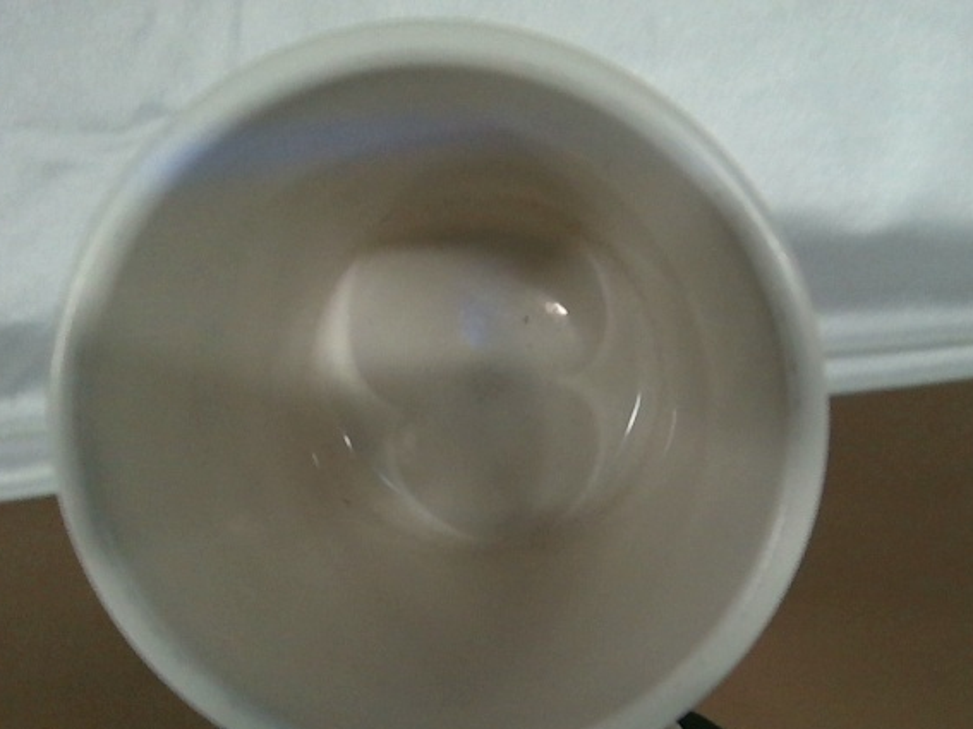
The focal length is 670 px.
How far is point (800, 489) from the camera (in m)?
0.08
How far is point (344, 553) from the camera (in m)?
0.12
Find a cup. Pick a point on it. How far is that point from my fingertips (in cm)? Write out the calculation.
Where the fingertips would meet: at (485, 656), depth ≈ 16.4 cm
Cup: at (440, 393), depth ≈ 15.7 cm
Forward = object depth − fingertip depth = 15.7 − 16.4 = -0.7 cm
Right of the fingertips ≈ -1.0 cm
Down from the fingertips ≈ -6.5 cm
Distance = √(forward² + right² + down²) = √((-0.7)² + (-1.0)² + (-6.5)²) = 6.6 cm
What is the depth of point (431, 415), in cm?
15.8
